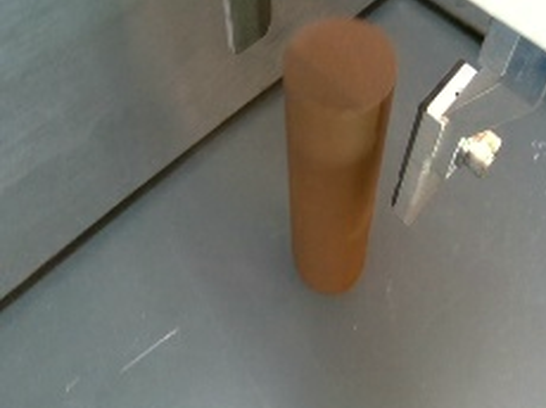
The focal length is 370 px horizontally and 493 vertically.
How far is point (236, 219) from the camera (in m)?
0.221
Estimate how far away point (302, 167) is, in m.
0.143
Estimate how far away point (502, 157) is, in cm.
23.9
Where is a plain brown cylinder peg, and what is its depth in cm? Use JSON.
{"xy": [340, 74], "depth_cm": 12.8}
